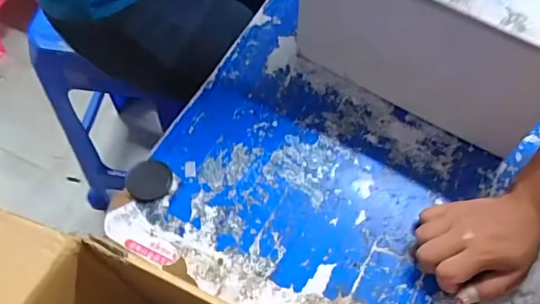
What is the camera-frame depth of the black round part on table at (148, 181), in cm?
52.2
